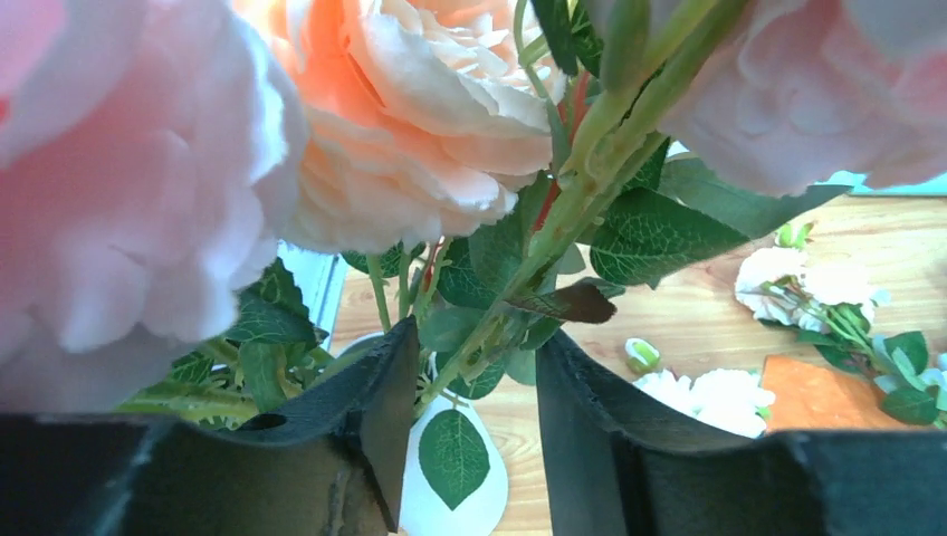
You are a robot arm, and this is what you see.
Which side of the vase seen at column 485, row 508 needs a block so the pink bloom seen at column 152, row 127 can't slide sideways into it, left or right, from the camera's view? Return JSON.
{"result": "left"}

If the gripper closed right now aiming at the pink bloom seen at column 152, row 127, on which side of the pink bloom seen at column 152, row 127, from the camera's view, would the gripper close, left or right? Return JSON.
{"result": "right"}

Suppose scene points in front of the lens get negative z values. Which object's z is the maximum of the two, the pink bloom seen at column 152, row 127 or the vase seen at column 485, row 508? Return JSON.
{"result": "the pink bloom"}

